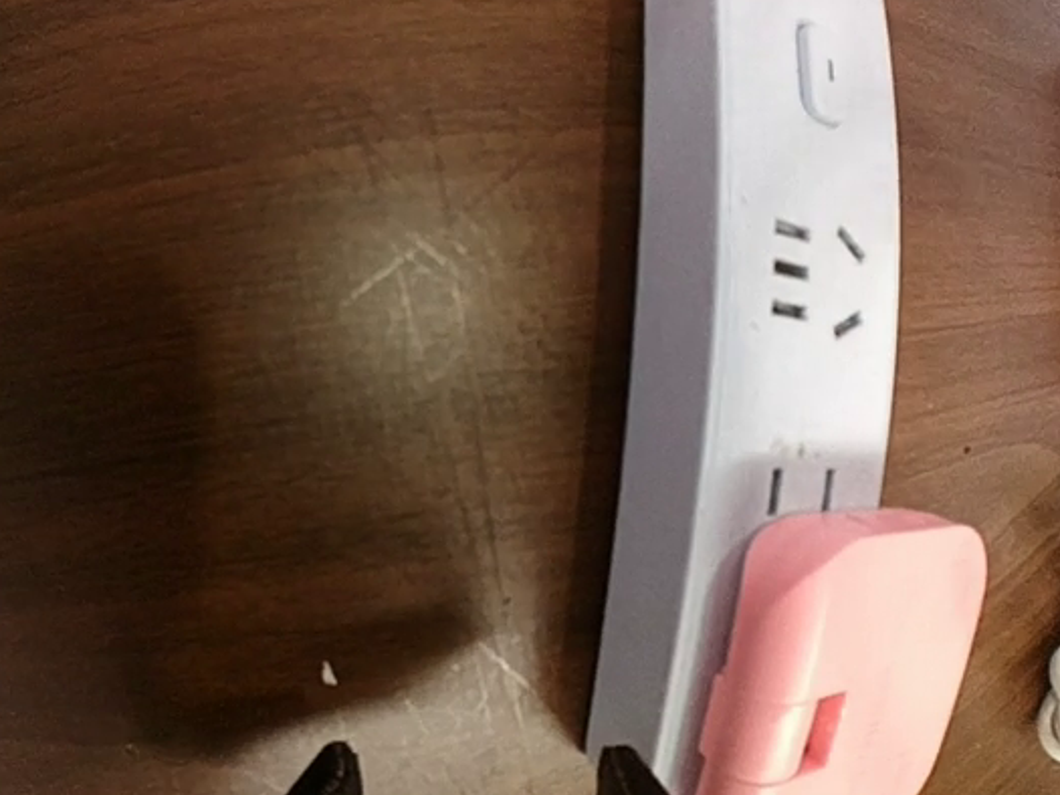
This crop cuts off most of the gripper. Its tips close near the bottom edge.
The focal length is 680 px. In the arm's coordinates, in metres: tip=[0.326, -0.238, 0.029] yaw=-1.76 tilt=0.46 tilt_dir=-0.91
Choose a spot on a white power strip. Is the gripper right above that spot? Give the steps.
White power strip: at (766, 323)
Going straight down, the gripper lands at: (437, 707)
Offset right in the image ≈ 0.043 m
Offset up in the image ≈ 0.067 m
Image right, in the arm's axes = (cos(yaw), sin(yaw)) = (cos(-1.76), sin(-1.76)) = (-0.188, -0.982)
Image up, in the arm's axes = (-sin(yaw), cos(yaw)) = (0.982, -0.188)
Move = offset right × image right + offset up × image up = 0.043 × (-0.188, -0.982) + 0.067 × (0.982, -0.188) = (0.058, -0.055) m
New position = tip + move = (0.326, -0.238) + (0.058, -0.055) = (0.384, -0.293) m
Distance to move = √(0.058² + (-0.055)²) = 0.080 m
Lined up (within 0.02 m)? 0.080 ≥ 0.02, so no
